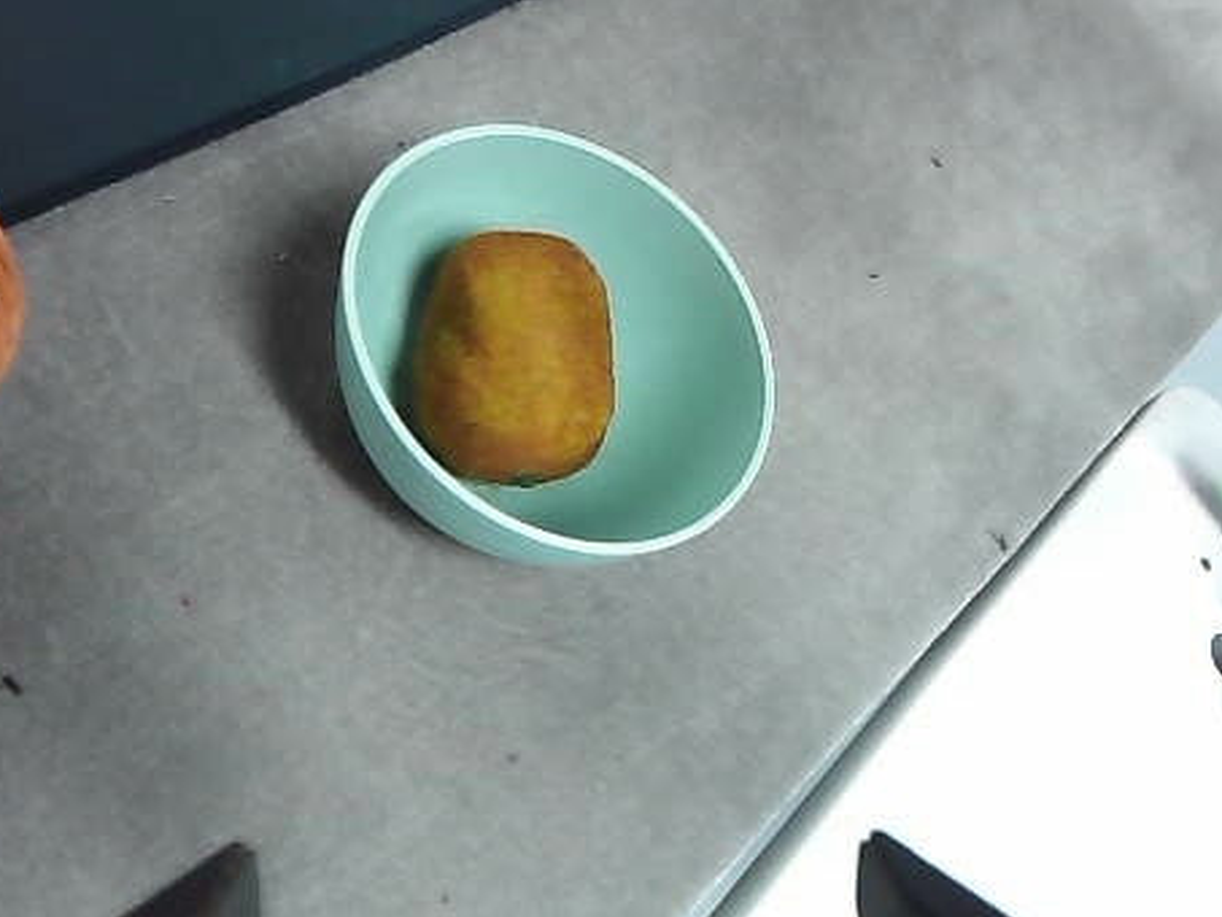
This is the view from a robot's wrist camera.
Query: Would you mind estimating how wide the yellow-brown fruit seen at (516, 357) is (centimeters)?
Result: 5.4 centimeters.
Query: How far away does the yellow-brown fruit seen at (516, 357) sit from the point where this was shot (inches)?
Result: 12.3 inches.
